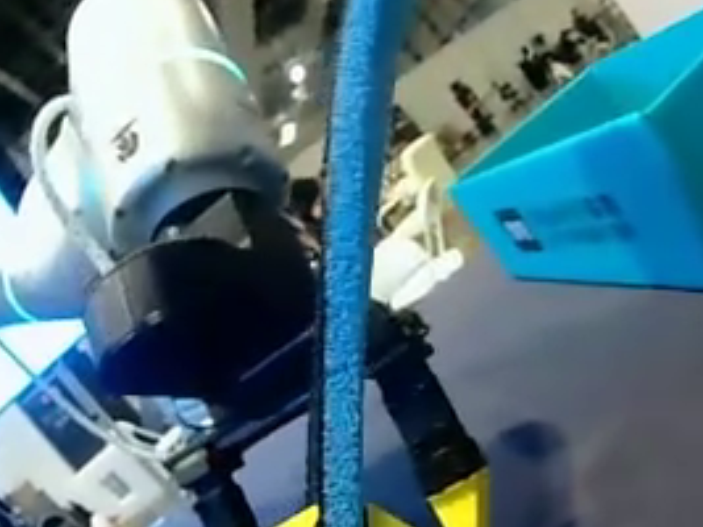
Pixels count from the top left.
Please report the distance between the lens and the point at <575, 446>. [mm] 323
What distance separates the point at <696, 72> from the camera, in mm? 311
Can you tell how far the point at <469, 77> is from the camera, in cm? 718.1
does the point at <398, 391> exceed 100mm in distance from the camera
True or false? true
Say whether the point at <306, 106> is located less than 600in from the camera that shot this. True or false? true
